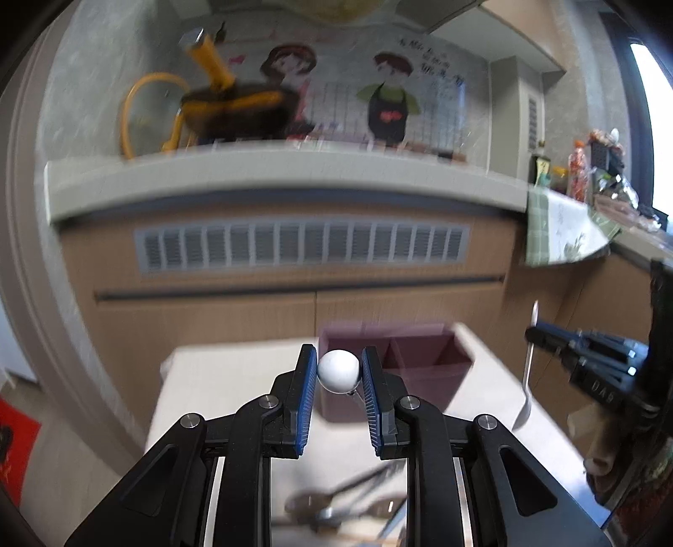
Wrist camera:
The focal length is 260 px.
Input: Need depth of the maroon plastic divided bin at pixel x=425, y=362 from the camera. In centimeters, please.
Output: ~36 cm
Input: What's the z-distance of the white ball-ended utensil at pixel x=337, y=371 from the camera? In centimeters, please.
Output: ~11 cm
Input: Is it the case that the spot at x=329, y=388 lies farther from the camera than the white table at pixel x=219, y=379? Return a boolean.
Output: false
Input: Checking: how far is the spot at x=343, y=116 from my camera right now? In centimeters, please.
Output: ~80 cm
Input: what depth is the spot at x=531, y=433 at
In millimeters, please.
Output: ~262 mm
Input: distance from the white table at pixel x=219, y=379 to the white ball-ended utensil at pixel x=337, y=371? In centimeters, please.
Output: ~33 cm
